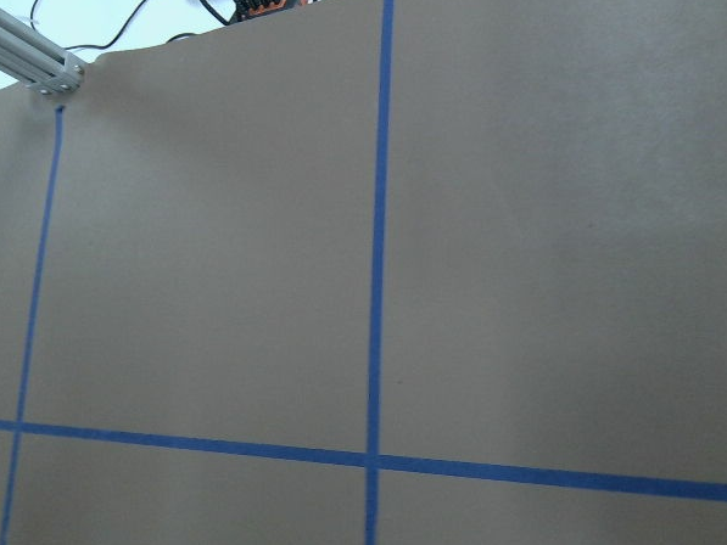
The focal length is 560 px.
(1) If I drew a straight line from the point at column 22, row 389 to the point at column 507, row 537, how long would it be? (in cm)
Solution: approx. 49.9 cm
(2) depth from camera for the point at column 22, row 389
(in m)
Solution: approx. 0.579 m
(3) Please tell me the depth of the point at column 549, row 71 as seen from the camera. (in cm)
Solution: approx. 41.2 cm
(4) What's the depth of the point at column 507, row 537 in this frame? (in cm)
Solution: approx. 36.0 cm
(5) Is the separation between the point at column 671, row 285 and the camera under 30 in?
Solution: yes
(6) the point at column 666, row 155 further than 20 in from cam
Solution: no
